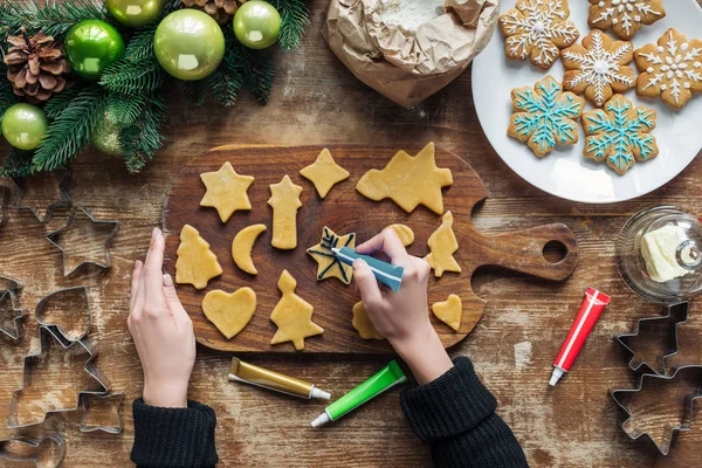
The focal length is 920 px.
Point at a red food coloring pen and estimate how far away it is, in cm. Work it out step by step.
Position in the image: (579, 332)
Edges: (551, 385), (599, 291)
Size in the image = sqrt((599 - 551)^2 + (385 - 291)^2) = 106 px
True size ≈ 10.5 cm
Depth = focal length * true size / size in the image = 920 * 10.5 / 106 = 91.1 cm
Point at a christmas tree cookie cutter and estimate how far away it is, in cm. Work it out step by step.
Position in the image: (27, 373)
Edges: (7, 422), (89, 342)
Size in the image = sqrt((89 - 7)^2 + (422 - 342)^2) = 115 px
True size ≈ 11.4 cm
Depth = focal length * true size / size in the image = 920 * 11.4 / 115 = 91.2 cm
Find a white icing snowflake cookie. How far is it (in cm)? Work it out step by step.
Position in the image: (670, 69)
Edges: (661, 98), (681, 34)
Size in the image = sqrt((681 - 661)^2 + (98 - 34)^2) = 67 px
True size ≈ 6.6 cm
Depth = focal length * true size / size in the image = 920 * 6.6 / 67 = 90.6 cm
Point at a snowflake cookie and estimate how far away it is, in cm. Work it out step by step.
Position in the image: (544, 116)
Edges: (508, 133), (582, 98)
Size in the image = sqrt((582 - 508)^2 + (133 - 98)^2) = 82 px
True size ≈ 8.0 cm
Depth = focal length * true size / size in the image = 920 * 8.0 / 82 = 89.8 cm
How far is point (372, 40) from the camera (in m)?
0.841
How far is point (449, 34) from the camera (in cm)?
84.4
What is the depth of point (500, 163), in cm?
92.8
